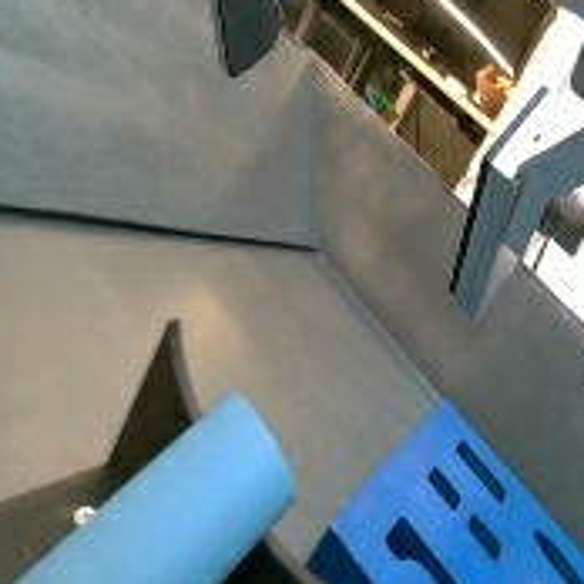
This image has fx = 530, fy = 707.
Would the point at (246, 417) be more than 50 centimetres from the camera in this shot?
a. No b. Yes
a
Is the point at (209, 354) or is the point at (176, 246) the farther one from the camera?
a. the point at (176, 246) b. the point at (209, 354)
a
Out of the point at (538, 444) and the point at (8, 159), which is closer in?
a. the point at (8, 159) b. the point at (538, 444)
a
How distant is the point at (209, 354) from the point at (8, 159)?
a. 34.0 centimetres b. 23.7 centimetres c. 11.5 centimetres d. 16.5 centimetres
d
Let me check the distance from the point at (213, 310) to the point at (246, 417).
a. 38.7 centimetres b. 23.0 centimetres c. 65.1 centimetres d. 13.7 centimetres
b
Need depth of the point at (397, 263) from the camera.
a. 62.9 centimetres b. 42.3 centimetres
a
